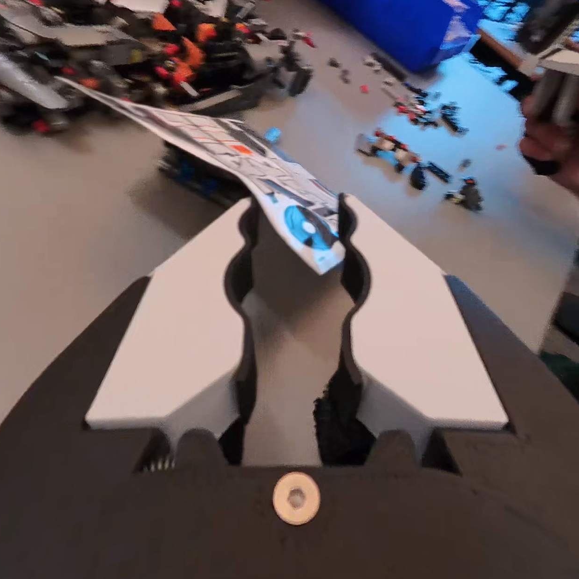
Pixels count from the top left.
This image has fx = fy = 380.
> Give the depth of the point at 309,398 relative to the camera. (Unit: centimeters) Just the number.
20.8
> What depth would a depth sensor at the camera report for the point at 81,149? (Unit: centimeters) Just the number.
22.8
> So how far is the point at 81,149 from the point at 476,239? (Unit: centimeters) Just the number.
34.4
